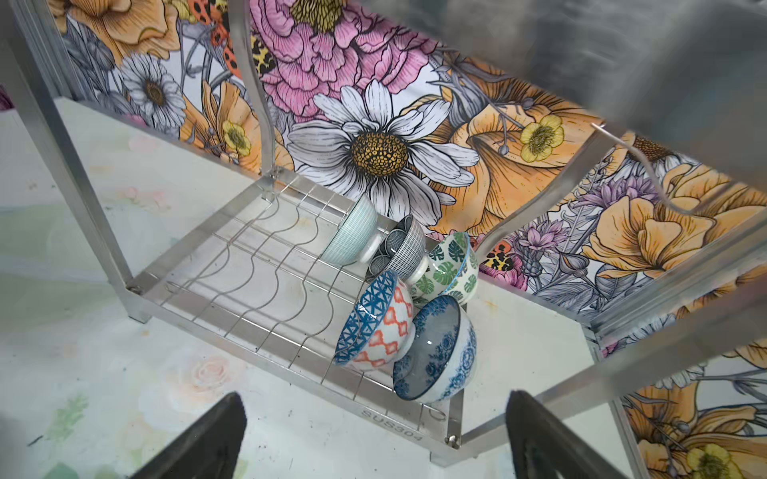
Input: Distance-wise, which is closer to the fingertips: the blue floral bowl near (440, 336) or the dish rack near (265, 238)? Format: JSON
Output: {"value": "blue floral bowl"}
